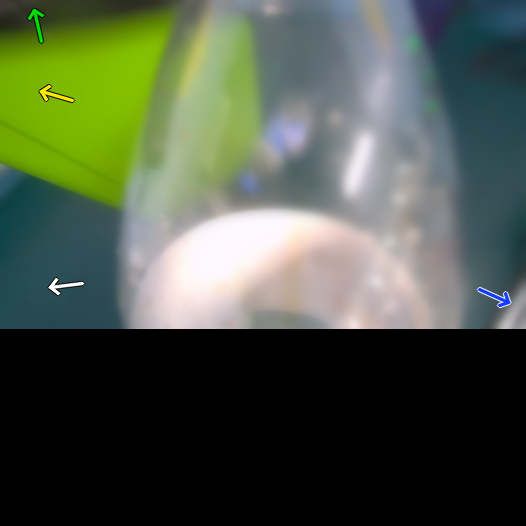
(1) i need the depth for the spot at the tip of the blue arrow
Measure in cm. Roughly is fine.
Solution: 27 cm
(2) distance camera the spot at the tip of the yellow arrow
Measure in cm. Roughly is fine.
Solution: 17 cm
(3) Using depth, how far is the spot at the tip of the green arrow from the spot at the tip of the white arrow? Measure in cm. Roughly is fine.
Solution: 39 cm
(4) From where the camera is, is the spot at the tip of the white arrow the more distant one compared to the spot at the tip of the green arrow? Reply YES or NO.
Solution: YES
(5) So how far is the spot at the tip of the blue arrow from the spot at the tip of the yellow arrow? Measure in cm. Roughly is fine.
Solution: 51 cm
